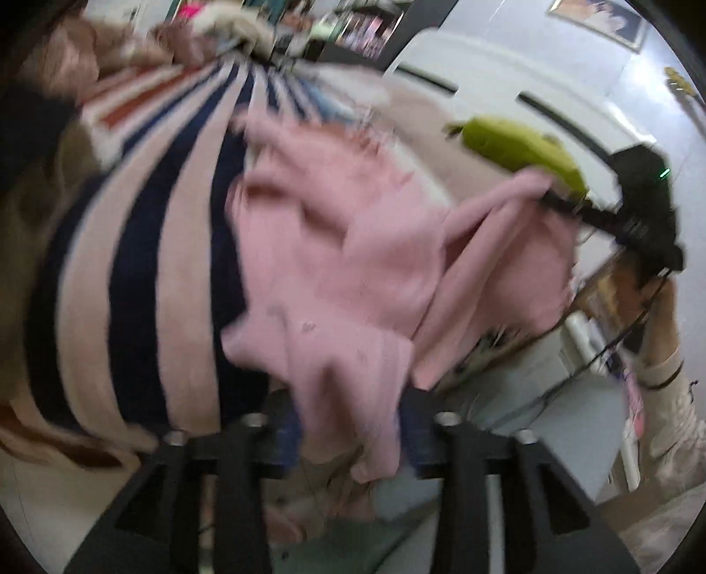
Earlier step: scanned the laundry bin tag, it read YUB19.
Estimate the camera's range to point (176, 379). Reply in plain English.
Answer: Looks like 0.119 m.
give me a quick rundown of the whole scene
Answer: A gripper's jaws are at the bottom of the view, facing a bed with a striped cover and a crumpled pink piece of clothing on it. On the right, a hand holds a black device that seems to be gripping part of the clothing, near a white headboard and a green object. The image is blurry, and there's clutter in the background.
Which is the closer of the two, the spot at (521, 146) or point (242, 224)? Reply in plain English.
Answer: I'd say point (242, 224).
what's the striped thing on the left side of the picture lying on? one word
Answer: Bed
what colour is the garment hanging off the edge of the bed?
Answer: Light pink
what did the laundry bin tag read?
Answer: YUB19
How far does the striped blanket at (146, 230) lie from the point of view of this shot? Reply in plain English.
Answer: 0.142 m, roughly.
